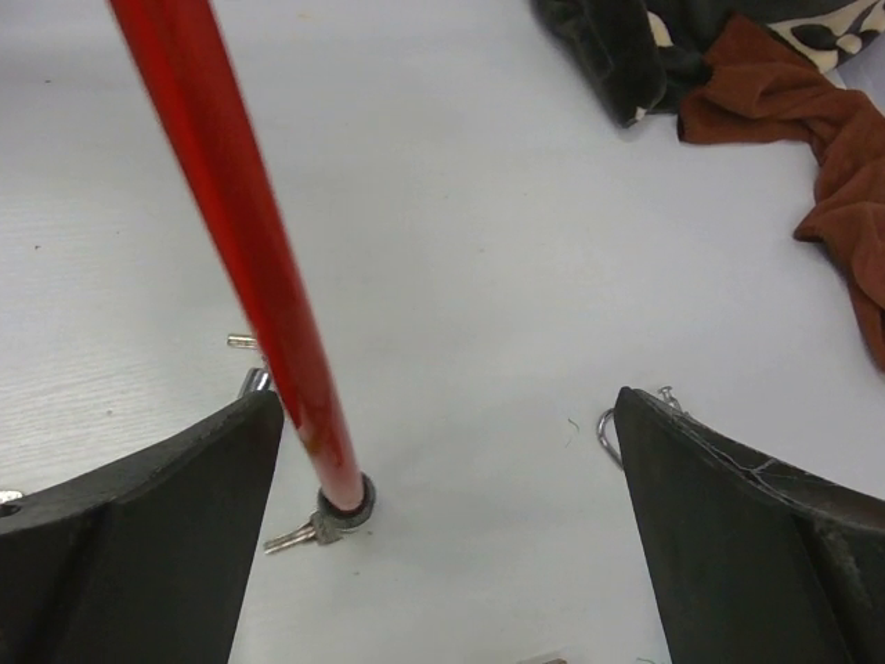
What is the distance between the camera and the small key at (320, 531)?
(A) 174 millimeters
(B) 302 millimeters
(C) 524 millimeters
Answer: (B) 302 millimeters
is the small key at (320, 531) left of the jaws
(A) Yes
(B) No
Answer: (A) Yes
